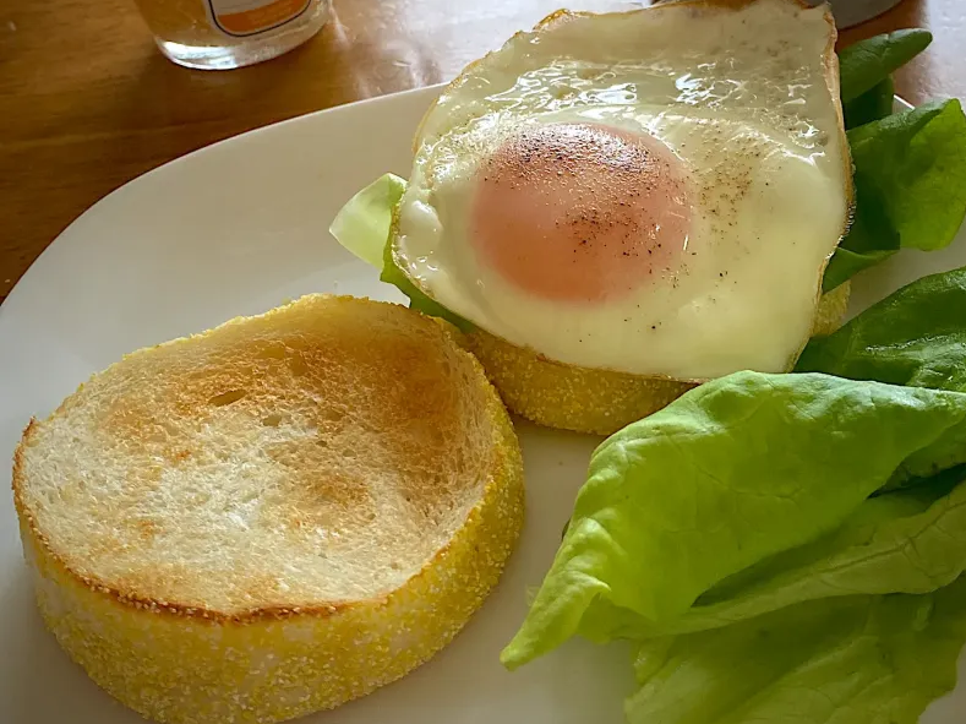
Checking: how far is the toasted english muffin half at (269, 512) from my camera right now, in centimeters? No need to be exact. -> 33 centimeters
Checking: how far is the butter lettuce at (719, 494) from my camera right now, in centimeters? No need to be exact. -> 31 centimeters
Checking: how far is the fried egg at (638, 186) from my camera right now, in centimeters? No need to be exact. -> 36 centimeters
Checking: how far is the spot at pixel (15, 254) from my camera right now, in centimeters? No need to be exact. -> 42 centimeters
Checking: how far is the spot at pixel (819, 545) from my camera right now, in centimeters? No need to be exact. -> 31 centimeters
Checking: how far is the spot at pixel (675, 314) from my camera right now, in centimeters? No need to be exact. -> 35 centimeters
